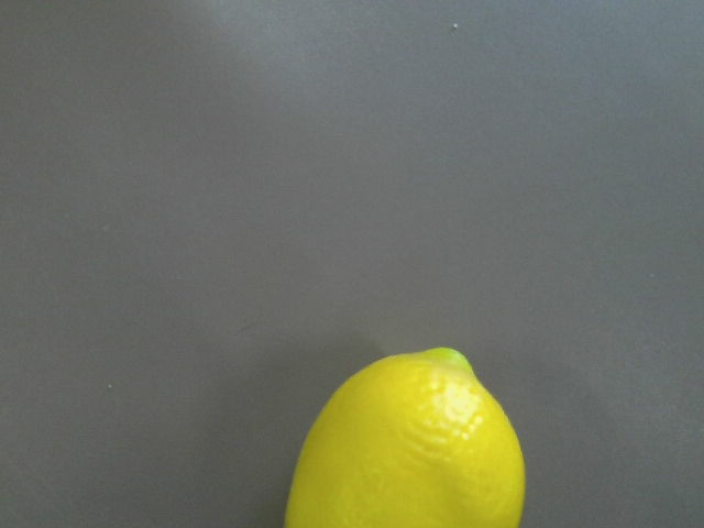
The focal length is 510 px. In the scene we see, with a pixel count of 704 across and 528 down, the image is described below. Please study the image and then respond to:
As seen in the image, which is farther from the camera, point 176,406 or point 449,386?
point 176,406

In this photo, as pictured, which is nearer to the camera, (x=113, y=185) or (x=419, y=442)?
(x=419, y=442)

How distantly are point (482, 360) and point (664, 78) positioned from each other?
0.150m

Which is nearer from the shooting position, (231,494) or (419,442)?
(419,442)

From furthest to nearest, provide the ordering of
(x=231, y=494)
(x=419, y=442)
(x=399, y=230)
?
(x=399, y=230) → (x=231, y=494) → (x=419, y=442)

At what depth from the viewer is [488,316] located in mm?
200

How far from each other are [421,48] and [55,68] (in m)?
0.146

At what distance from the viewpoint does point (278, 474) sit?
18.4cm

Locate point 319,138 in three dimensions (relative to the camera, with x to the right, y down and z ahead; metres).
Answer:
(-0.013, -0.052, 0.205)

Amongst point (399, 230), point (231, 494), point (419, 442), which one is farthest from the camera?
point (399, 230)

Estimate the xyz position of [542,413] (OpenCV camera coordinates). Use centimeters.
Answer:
(7.3, 5.6, 19.7)

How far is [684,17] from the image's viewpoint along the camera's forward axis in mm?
229

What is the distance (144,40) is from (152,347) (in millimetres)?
122

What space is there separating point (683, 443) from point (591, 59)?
0.535 ft

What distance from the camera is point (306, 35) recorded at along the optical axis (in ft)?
0.692

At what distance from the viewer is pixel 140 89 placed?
7.90 inches

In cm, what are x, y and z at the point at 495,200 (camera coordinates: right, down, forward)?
(5.8, -2.7, 20.8)

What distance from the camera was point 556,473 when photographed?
194 mm

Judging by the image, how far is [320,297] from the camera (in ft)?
0.640

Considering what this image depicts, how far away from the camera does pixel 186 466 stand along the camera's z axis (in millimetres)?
182

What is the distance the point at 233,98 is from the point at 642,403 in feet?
0.662

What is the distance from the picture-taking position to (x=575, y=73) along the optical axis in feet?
0.721

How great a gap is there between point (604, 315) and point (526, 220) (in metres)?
0.049
